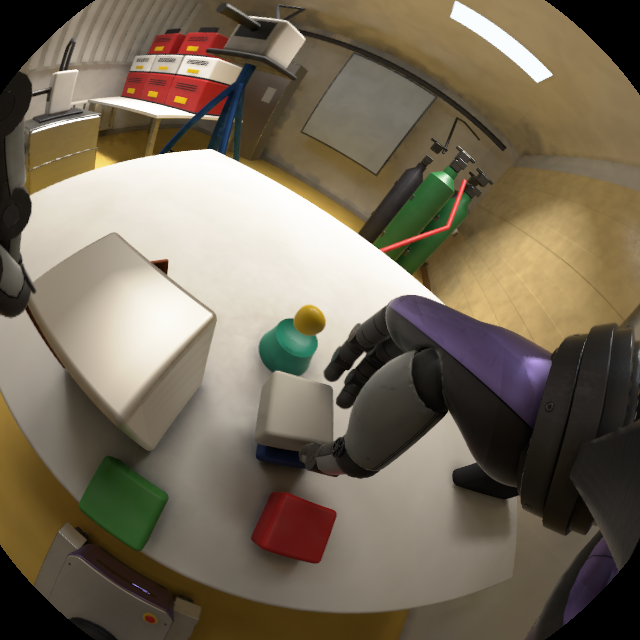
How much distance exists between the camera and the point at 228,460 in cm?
28.6

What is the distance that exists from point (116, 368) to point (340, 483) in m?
0.377

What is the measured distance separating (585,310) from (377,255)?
1.424 m

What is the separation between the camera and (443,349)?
111 mm

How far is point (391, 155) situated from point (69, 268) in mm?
3992

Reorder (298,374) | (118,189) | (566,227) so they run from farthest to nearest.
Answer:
(566,227)
(118,189)
(298,374)

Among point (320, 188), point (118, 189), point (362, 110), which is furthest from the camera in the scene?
point (320, 188)

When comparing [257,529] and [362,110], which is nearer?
[257,529]

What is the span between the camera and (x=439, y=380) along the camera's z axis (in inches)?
4.25

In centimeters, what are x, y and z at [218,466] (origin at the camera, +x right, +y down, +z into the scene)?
(-14.6, 21.1, 27.2)

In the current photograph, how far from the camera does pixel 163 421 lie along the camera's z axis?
0.221 m

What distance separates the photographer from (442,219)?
2116mm

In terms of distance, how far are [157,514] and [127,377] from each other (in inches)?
6.84

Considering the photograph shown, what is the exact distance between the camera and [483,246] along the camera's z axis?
2350 millimetres

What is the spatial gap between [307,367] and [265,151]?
4761 millimetres

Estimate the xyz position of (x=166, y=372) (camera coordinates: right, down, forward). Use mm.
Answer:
(-129, 44, 166)

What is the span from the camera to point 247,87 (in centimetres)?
244.8

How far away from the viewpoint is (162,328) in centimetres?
18.1

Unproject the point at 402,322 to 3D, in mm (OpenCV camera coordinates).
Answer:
(60, 2, 165)

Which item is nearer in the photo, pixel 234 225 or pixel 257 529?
pixel 257 529

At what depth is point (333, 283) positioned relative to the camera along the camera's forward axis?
2.322 feet

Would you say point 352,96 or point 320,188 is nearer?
point 352,96

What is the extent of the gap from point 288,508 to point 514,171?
442.0 cm
